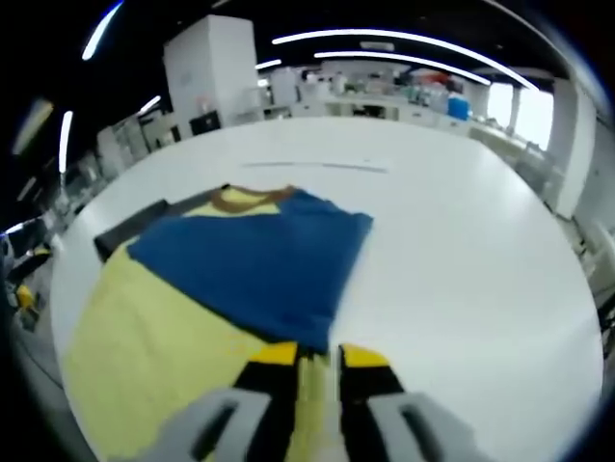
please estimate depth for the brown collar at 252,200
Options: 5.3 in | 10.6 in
10.6 in
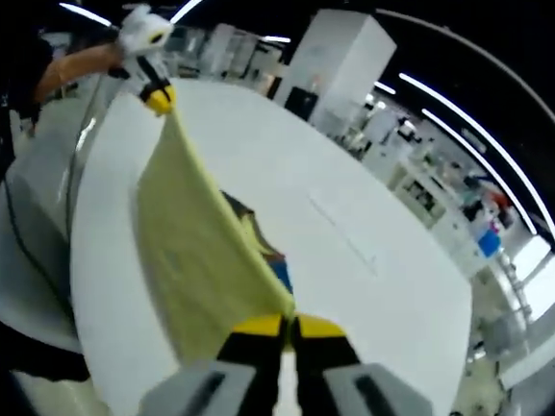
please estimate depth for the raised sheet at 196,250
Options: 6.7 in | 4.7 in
6.7 in
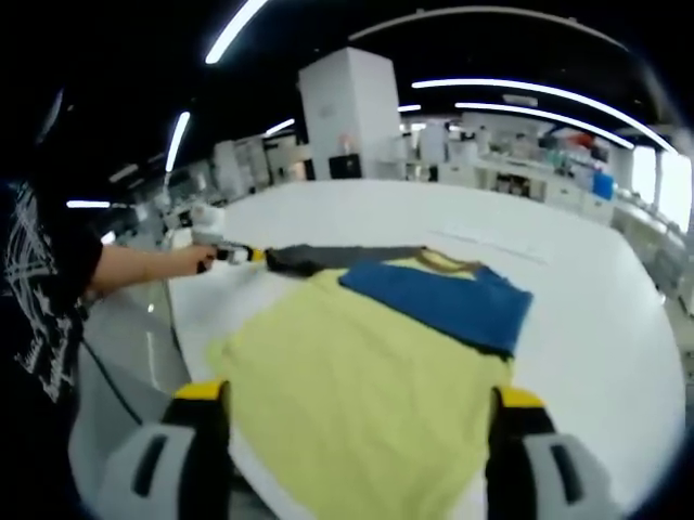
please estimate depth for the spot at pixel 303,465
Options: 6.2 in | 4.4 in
6.2 in
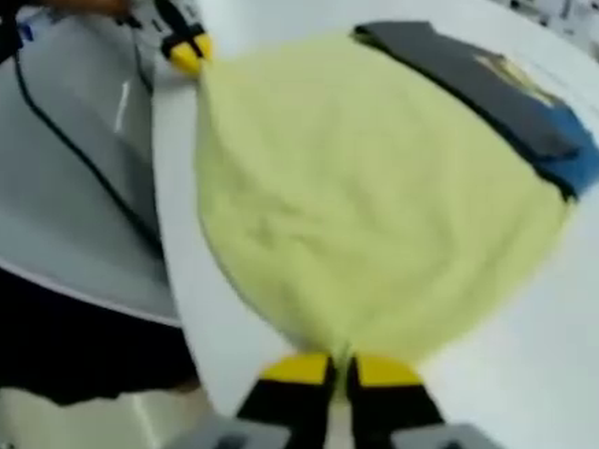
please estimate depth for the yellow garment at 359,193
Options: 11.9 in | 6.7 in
6.7 in
